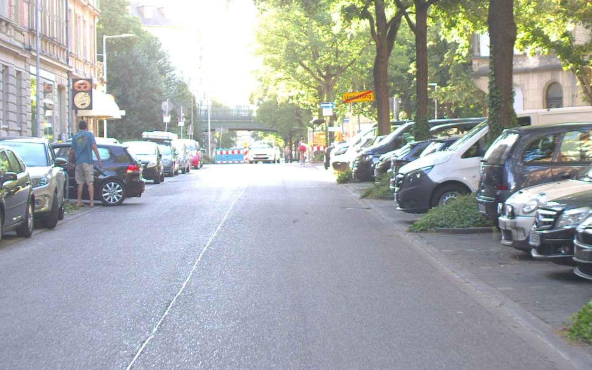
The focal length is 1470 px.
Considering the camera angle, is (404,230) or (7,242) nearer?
(7,242)

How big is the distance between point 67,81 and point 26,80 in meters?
10.2

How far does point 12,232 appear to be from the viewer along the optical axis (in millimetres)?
21214

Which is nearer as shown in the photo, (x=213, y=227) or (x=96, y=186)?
(x=213, y=227)

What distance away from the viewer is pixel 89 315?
12.8m

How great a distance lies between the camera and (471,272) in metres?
16.4

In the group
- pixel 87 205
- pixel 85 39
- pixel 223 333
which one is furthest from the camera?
pixel 85 39

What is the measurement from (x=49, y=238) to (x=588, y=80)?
49.5 m

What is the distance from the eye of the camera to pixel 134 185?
34.0 meters

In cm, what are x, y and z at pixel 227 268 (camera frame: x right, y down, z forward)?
(-79, 96, 1695)

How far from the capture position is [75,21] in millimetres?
64558

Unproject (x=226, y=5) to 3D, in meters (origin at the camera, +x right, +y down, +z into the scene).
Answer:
(-2.36, -6.08, 49.99)

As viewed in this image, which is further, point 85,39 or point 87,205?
point 85,39

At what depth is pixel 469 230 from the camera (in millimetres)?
22015

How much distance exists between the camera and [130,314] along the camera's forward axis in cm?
1274

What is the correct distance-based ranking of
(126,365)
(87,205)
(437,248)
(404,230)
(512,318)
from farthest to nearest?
(87,205)
(404,230)
(437,248)
(512,318)
(126,365)

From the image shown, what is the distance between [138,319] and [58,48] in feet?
159

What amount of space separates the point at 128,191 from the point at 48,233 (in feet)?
32.1

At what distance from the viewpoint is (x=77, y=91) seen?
214 feet

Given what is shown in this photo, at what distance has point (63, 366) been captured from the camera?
9.87 metres

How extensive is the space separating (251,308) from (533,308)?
250 cm

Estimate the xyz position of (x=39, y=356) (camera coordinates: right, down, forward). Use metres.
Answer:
(-1.82, 1.20, 10.45)

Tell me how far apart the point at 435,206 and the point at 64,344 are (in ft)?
47.4
